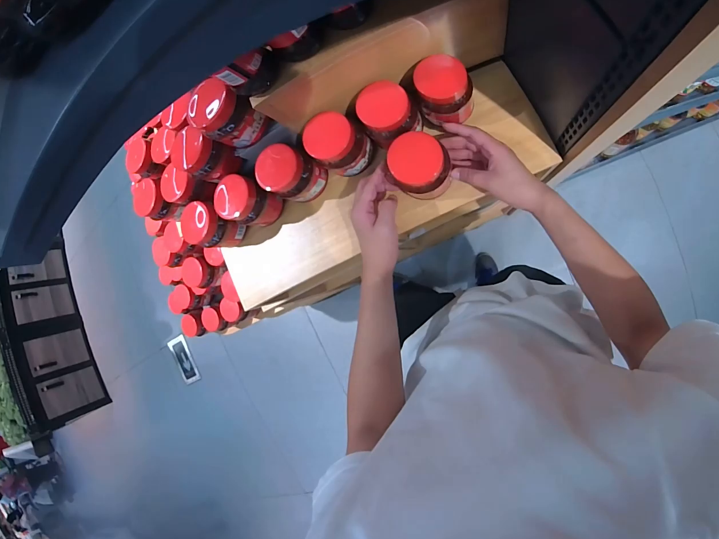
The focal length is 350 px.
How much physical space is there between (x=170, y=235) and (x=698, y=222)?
212.6 centimetres

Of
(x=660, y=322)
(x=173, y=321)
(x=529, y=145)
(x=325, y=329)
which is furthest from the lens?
(x=173, y=321)

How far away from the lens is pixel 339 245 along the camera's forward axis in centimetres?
58.8

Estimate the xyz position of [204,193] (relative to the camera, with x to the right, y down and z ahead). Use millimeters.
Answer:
(-262, -129, 541)

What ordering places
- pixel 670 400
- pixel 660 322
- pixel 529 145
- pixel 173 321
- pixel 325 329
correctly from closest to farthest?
pixel 670 400 < pixel 660 322 < pixel 529 145 < pixel 325 329 < pixel 173 321

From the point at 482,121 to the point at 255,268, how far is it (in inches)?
18.16

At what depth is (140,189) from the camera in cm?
56.0

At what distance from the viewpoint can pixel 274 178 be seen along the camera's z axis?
1.609ft

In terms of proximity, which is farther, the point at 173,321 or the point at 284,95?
the point at 173,321

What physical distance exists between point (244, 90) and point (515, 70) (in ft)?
1.311

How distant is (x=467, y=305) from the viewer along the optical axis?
0.550 meters

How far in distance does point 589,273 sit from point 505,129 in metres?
0.254

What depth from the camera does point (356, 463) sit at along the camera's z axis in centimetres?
37.2

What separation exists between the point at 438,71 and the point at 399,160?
0.140 meters

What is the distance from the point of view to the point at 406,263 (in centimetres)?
153.3

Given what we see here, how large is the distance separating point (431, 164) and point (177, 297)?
2.788 feet

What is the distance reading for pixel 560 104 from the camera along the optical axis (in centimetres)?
38.2

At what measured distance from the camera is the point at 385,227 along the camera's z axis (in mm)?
474

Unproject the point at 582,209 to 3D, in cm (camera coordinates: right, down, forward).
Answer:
(90.0, -25.8, 121.3)

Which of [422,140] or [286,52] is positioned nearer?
[286,52]

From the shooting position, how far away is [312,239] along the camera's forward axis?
1.942ft

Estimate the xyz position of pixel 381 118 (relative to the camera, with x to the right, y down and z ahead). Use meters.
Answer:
(0.027, -0.202, 0.440)

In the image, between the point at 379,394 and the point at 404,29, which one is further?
the point at 379,394
